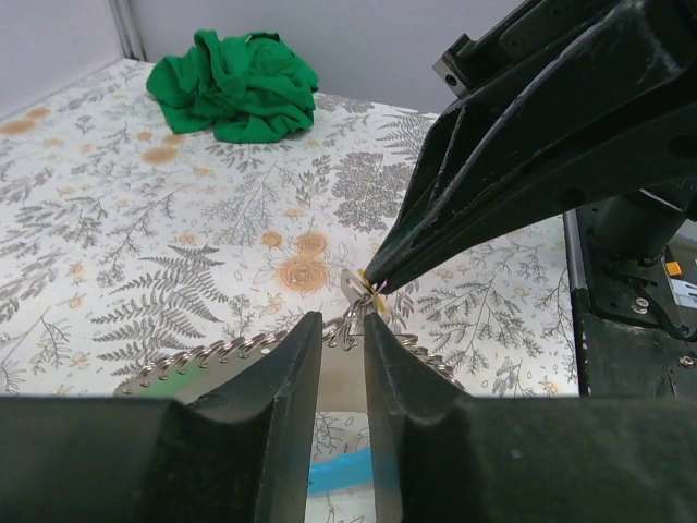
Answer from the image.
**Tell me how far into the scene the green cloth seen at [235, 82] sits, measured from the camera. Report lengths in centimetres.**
The depth is 50.2 cm.

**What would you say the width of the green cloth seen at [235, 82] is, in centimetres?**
I'd put it at 13.8 cm.

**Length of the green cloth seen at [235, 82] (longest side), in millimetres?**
I'd guess 242 mm.

